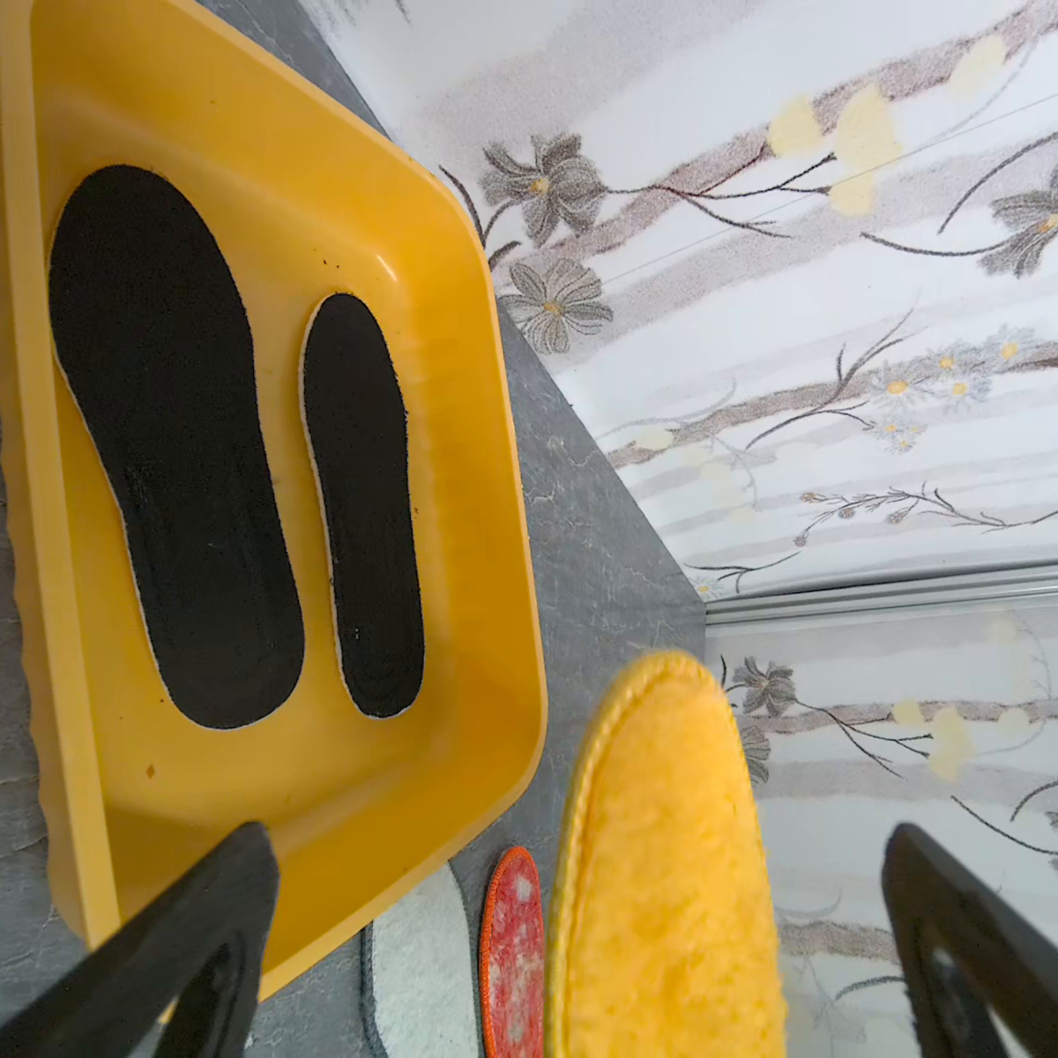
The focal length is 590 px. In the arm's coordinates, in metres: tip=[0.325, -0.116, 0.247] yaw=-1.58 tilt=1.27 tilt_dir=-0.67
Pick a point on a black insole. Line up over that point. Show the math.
Black insole: at (144, 299)
Going straight down, the gripper lands at: (48, 825)
Gap right in the picture ≈ -0.002 m
Gap up in the picture ≈ 0.192 m
Picture right, in the arm's axes = (cos(yaw), sin(yaw)) = (cos(-1.58), sin(-1.58)) = (-0.009, -1.000)
Picture up, in the arm's axes = (-sin(yaw), cos(yaw)) = (1.000, -0.009)
Move = gap right × picture right + gap up × picture up = -0.002 × (-0.009, -1.000) + 0.192 × (1.000, -0.009) = (0.192, 0.000) m
Target = tip + move = (0.325, -0.116) + (0.192, 0.000) = (0.517, -0.116) m
Distance to move = √(0.192² + 0.000²) = 0.192 m
Lined up already (within 0.02 m)? 0.192 ≥ 0.02, so no
